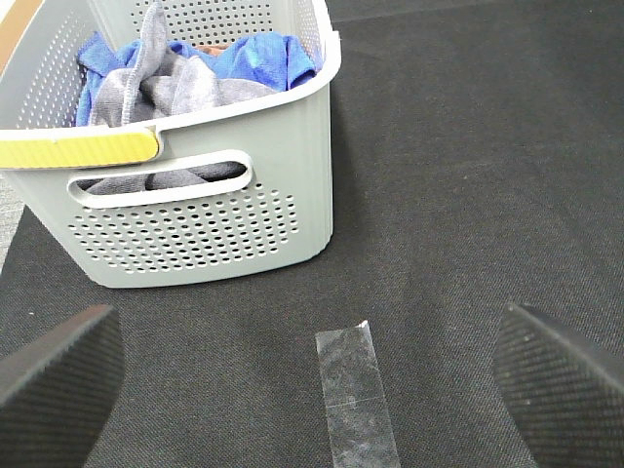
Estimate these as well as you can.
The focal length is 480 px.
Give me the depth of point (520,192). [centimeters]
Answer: The depth of point (520,192) is 47.7 centimeters.
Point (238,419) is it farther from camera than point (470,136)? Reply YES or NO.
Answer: NO
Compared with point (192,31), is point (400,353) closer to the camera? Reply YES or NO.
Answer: YES
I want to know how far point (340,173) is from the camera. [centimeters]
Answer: The camera sees point (340,173) at a depth of 51.4 centimeters.
